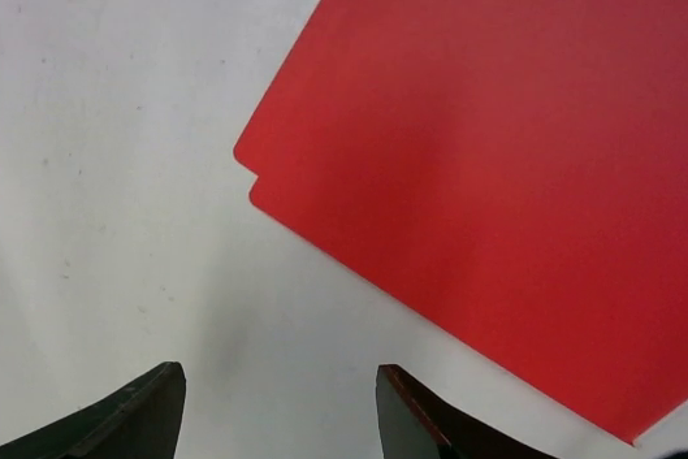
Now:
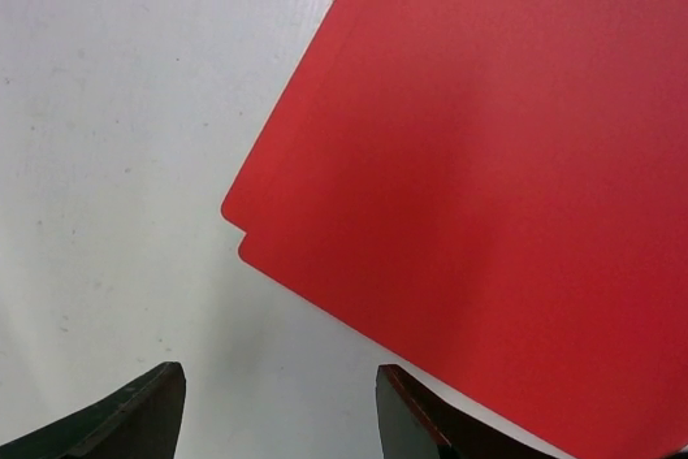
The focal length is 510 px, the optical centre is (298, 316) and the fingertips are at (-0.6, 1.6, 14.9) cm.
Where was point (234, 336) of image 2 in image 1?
[241, 286]
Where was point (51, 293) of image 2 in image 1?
[53, 236]
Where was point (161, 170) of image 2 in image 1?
[175, 109]
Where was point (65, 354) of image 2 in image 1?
[64, 303]
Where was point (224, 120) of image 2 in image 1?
[241, 57]
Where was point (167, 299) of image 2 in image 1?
[173, 246]
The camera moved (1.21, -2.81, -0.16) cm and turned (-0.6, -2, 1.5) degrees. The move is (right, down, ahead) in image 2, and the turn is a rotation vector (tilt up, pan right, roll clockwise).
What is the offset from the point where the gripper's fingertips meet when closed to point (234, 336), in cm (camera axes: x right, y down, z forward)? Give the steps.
In image 1: (241, 286)
Lens distortion: small
Without the rotation = (241, 286) rotated by (0.6, 2, -1.5) degrees = (258, 282)
Disparity in y = 282 − 336 = -54 px
Pixels from centre = 282 − 316 = -34 px
Depth = (focal length × move down − pixels from centre × move ahead) / disparity = (510 × (-2.81) − (-34) × (-0.16)) / (-54) = (-1433.1 − 5.44) / (-54) = -1438.54 / (-54) = 26.6 cm
Right of the camera = (x − centre x) × depth / focal length = (234 − 298) × 26.6 / 510 = -3.3 cm
Down from the camera = (y − centre y) × depth / focal length = (336 − 316) × 26.6 / 510 = 1.0 cm
From the fingertips = (right, down, depth) − fingertips = (-3.3, 1.0, 26.6) − (-0.6, 1.6, 14.9) = (-2.7, -0.6, 11.7) cm
Between the fingers? no
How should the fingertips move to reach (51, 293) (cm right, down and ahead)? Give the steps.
In image 1: (53, 236)
Lens distortion: small
Without the rotation = (53, 236) rotated by (0.6, 2, -1.5) degrees = (72, 238)
Disparity in y = 238 − 293 = -55 px
Pixels from centre = 238 − 316 = -78 px
Depth = (focal length × move down − pixels from centre × move ahead) / disparity = (510 × (-2.81) − (-78) × (-0.16)) / (-55) = (-1433.1 − 12.48) / (-55) = -1445.58 / (-55) = 26.3 cm
Right of the camera = (x − centre x) × depth / focal length = (51 − 298) × 26.3 / 510 = -12.7 cm
Down from the camera = (y − centre y) × depth / focal length = (293 − 316) × 26.3 / 510 = -1.2 cm
From the fingertips = (right, down, depth) − fingertips = (-12.7, -1.2, 26.3) − (-0.6, 1.6, 14.9) = (-12.1, -2.8, 11.4) cm
Between the fingers? no
